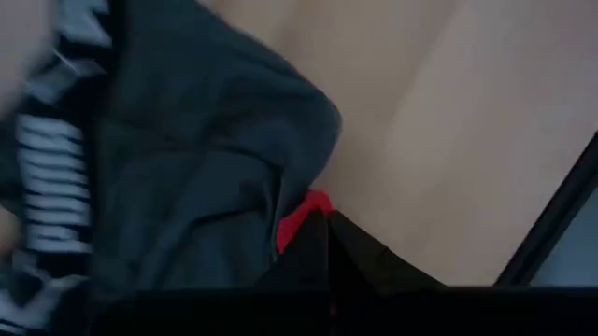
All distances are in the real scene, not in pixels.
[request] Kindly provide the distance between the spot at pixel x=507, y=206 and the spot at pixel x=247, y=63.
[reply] 181mm
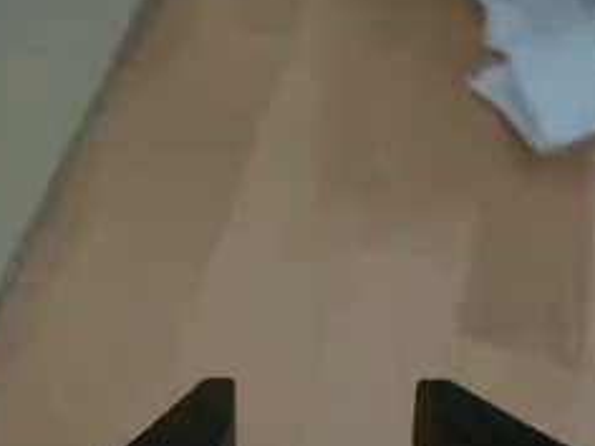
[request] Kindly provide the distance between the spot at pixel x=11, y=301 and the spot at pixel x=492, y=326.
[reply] 157mm
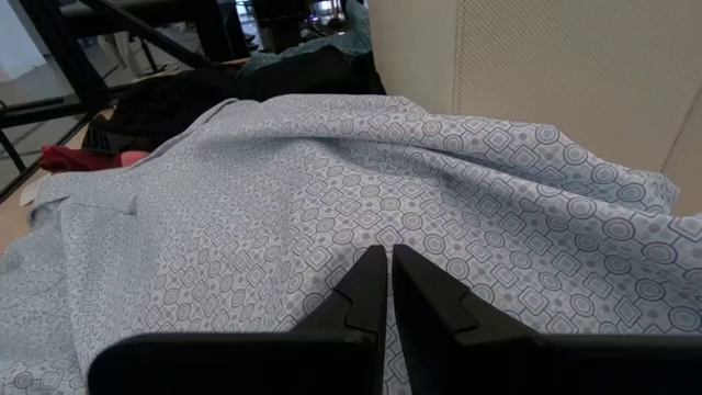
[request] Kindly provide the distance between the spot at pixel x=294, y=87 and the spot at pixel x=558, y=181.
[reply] 311mm
